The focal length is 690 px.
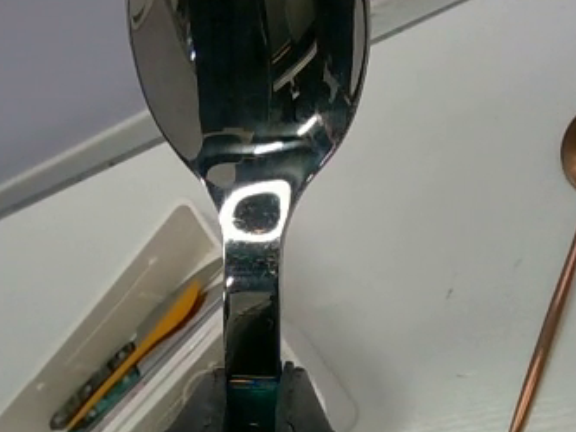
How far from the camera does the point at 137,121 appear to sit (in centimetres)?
63.7

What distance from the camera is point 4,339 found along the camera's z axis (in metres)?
0.656

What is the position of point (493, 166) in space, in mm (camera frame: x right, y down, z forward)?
(127, -30, 428)

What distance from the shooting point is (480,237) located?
0.419 metres

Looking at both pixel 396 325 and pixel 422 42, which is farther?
pixel 422 42

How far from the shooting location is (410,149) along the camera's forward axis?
1.522 ft

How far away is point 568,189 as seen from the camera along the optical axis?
0.398m

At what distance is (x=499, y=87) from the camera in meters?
0.442

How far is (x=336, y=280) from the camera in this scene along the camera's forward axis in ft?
1.532

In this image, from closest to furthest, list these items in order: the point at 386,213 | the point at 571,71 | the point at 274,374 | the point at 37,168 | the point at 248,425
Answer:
the point at 248,425, the point at 274,374, the point at 571,71, the point at 386,213, the point at 37,168

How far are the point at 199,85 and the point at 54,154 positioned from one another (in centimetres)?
61.2

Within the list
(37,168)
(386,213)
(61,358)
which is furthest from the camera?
(37,168)

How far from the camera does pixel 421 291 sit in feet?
1.411

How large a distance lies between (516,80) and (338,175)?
13.2 cm

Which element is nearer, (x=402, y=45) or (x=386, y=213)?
(x=386, y=213)

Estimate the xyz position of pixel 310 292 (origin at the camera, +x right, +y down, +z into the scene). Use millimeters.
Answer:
(16, 54, 476)

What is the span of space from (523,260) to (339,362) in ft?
0.440

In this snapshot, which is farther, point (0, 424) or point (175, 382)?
point (0, 424)

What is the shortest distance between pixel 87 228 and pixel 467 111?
1.177 feet

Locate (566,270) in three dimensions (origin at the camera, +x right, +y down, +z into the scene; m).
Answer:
(0.155, 0.031, 0.380)

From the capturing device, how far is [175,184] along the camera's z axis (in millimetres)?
582

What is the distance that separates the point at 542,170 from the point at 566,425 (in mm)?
149

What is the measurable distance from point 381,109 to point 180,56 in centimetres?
37.8
